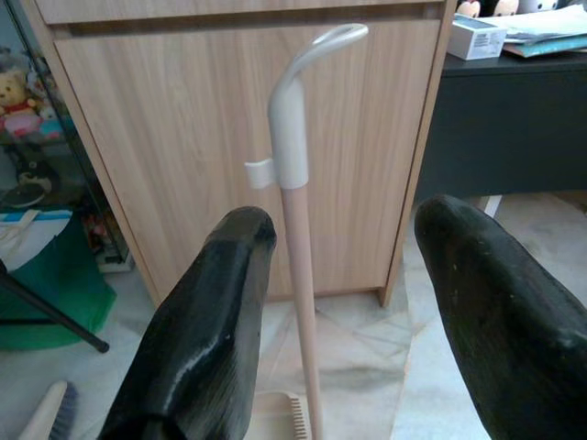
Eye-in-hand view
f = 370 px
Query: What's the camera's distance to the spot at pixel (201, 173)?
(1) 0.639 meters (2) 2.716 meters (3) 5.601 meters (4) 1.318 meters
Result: 1
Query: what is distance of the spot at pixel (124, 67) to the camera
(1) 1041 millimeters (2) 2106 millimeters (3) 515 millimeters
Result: 3
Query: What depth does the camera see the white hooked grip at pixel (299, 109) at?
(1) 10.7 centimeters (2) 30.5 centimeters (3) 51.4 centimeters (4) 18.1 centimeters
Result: 4
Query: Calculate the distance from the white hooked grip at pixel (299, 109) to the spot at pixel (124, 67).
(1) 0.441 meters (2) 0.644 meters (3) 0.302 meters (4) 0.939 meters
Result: 1
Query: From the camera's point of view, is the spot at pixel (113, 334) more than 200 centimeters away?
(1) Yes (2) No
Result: 2
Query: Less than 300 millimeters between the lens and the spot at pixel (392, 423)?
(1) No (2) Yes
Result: 1
